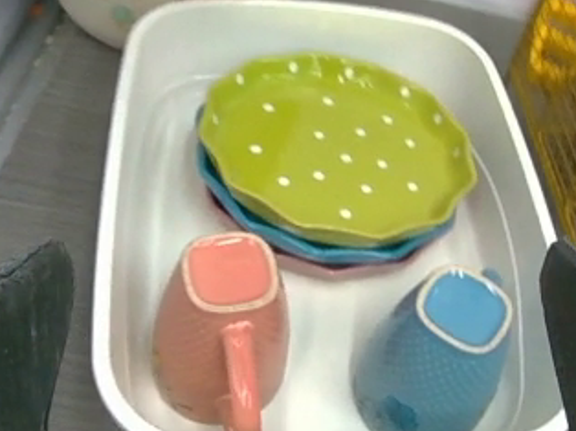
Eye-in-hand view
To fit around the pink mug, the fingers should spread 7 cm.
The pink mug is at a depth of 41 cm.
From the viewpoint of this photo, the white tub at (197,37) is 59 cm away.
